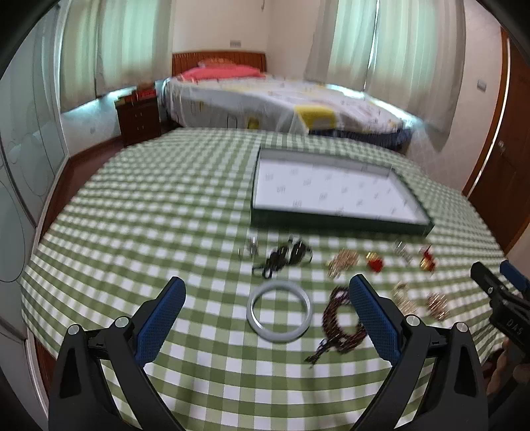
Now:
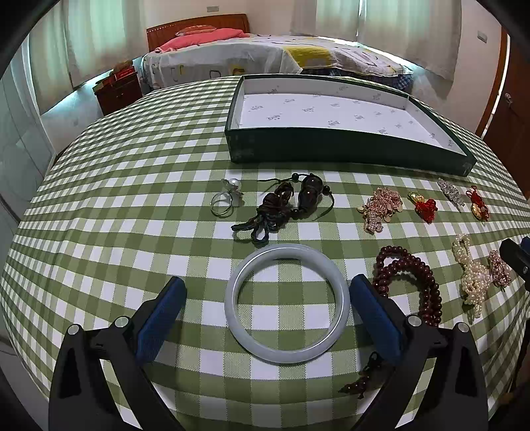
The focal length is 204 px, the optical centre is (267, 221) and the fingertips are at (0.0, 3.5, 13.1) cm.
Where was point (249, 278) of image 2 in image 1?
[259, 296]
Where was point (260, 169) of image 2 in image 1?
[269, 230]
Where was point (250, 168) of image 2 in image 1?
[263, 228]
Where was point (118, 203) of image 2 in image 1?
[169, 238]
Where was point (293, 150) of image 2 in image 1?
[292, 221]
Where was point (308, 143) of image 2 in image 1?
[302, 218]
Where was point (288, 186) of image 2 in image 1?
[285, 247]
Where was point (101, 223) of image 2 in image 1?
[155, 250]
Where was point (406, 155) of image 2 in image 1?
[370, 226]
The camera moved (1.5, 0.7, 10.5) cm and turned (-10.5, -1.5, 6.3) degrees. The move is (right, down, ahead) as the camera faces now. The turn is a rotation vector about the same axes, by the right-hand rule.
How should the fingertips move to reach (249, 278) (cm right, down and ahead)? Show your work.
In image 1: (259, 296)
Lens distortion: too large to triangulate
Depth by eye ≈ 11.7 cm
Right of the camera = (x - centre x) × depth / focal length = (249 - 267) × 11.7 / 204 = -1.0 cm
Down from the camera = (y - centre y) × depth / focal length = (278 - 221) × 11.7 / 204 = 3.3 cm
From the fingertips = (right, down, depth) - fingertips = (-1.0, 3.3, 11.7) - (0.0, 3.5, 13.1) = (-1.0, -0.2, -1.4) cm
Between the fingers? yes
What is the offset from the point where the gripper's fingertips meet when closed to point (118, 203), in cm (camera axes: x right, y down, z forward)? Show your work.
In image 1: (169, 238)
Lens distortion: too large to triangulate
Depth by eye ≈ 15.4 cm
Right of the camera ≈ -14.2 cm
Down from the camera ≈ -1.7 cm
From the fingertips = (right, down, depth) - fingertips = (-14.2, -1.7, 15.4) - (0.0, 3.5, 13.1) = (-14.2, -5.2, 2.3) cm
Between the fingers? no
